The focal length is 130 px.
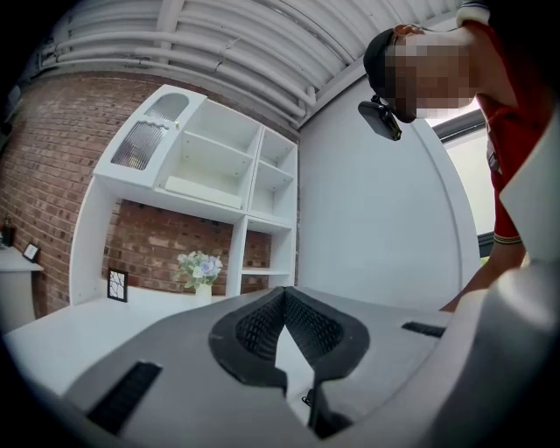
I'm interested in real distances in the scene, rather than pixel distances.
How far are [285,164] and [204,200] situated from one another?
722mm

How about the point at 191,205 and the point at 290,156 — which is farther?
the point at 290,156

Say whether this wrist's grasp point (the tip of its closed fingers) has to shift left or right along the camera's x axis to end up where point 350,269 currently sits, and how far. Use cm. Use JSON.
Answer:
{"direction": "right", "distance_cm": 42.5}

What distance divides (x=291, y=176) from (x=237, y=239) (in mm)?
533

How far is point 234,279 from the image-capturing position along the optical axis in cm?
56.2

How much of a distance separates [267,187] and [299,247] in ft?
1.941

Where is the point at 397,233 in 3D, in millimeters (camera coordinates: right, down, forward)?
(619, 54, 575)

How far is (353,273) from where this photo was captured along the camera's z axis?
73.9 cm

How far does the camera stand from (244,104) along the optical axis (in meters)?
1.166

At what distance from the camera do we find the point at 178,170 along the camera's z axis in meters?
0.633

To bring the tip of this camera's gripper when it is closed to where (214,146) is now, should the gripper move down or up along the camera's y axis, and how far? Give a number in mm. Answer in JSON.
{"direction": "up", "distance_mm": 460}

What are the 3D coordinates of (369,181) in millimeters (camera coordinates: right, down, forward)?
(577, -274, 757)

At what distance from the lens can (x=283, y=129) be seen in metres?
1.459

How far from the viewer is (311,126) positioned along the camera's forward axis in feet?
4.671

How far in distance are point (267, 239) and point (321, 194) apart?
0.591 m

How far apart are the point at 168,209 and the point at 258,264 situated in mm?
677

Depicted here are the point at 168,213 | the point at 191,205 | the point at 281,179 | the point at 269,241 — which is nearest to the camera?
the point at 191,205

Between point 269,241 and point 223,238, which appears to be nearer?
point 223,238

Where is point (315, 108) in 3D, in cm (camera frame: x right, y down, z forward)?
(40.3, -138.9, 127.1)

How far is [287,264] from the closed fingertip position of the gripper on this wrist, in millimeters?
647

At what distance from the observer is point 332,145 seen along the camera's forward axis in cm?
109.2

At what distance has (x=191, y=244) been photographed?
27.35 inches

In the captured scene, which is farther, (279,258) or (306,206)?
(306,206)

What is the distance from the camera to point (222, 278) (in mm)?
759

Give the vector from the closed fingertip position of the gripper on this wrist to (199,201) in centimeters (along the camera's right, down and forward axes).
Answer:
(-34.9, -14.2, 38.0)

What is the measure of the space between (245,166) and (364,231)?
83.4cm

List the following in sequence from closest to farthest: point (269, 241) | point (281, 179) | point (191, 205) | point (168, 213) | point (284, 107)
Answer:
point (191, 205) < point (168, 213) < point (281, 179) < point (269, 241) < point (284, 107)
